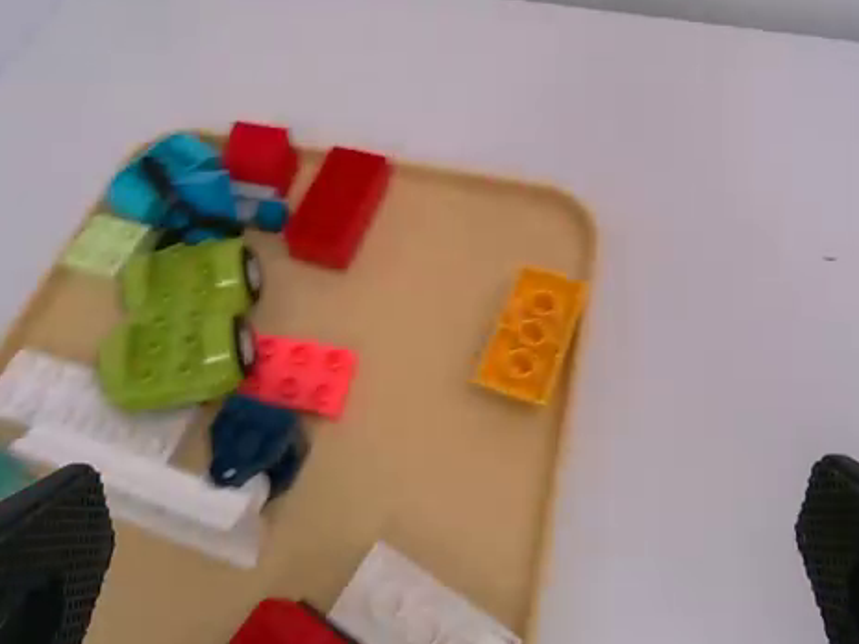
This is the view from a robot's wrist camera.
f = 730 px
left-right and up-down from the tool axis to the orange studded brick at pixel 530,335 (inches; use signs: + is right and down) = (1.3, 4.3)
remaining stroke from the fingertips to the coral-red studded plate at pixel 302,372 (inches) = 7.7
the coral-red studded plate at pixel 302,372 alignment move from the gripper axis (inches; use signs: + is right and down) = (-2.7, 4.9)
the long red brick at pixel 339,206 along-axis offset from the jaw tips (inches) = 10.6
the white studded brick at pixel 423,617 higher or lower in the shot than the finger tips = lower
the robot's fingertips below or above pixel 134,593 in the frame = above
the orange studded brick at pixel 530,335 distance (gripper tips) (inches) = 9.1
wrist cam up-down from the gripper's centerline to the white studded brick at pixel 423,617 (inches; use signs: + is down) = 6.6
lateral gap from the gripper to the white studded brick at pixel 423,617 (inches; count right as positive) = -0.4
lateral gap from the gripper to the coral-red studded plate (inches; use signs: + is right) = -2.7
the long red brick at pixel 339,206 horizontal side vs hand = left
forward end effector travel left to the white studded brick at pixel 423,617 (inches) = 4.1
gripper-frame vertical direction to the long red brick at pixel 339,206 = down
